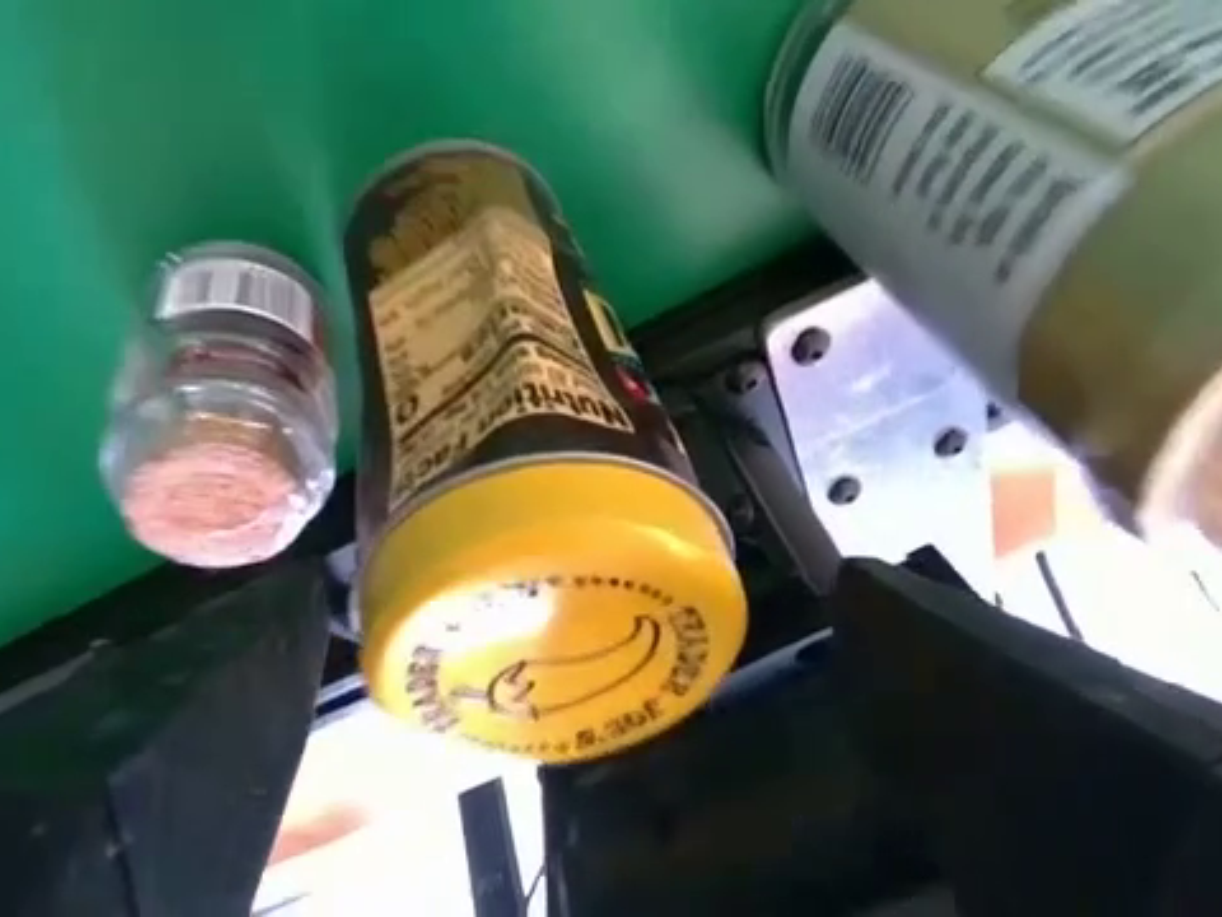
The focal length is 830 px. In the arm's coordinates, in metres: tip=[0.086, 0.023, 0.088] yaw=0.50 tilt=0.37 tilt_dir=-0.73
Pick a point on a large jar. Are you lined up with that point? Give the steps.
Large jar: at (1067, 205)
Spot straight below the gripper: (582, 599)
Offset right in the image ≈ 0.061 m
Offset up in the image ≈ 0.043 m
Image right, in the arm's axes = (cos(yaw), sin(yaw)) = (cos(0.50), sin(0.50)) = (0.878, 0.479)
Image up, in the arm's axes = (-sin(yaw), cos(yaw)) = (-0.479, 0.878)
Move = offset right · image right + offset up · image up = 0.061 · (0.878, 0.479) + 0.043 · (-0.479, 0.878) = (0.033, 0.067) m
New position = tip + move = (0.086, 0.023) + (0.033, 0.067) = (0.119, 0.090) m
Distance to move = √(0.033² + 0.067²) = 0.075 m
Lined up (within 0.02 m)? 0.075 ≥ 0.02, so no
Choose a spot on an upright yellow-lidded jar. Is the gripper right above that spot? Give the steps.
Upright yellow-lidded jar: at (546, 587)
Spot straight below the gripper: (582, 599)
Offset right in the image ≈ -0.007 m
Offset up in the image ≈ 0.015 m
Image right, in the arm's axes = (cos(yaw), sin(yaw)) = (cos(0.50), sin(0.50)) = (0.878, 0.479)
Image up, in the arm's axes = (-sin(yaw), cos(yaw)) = (-0.479, 0.878)
Move = offset right · image right + offset up · image up = -0.007 · (0.878, 0.479) + 0.015 · (-0.479, 0.878) = (-0.013, 0.010) m
New position = tip + move = (0.086, 0.023) + (-0.013, 0.010) = (0.073, 0.033) m
Distance to move = √((-0.013)² + 0.010²) = 0.016 m
Lined up (within 0.02 m)? 0.016 < 0.02, so yes
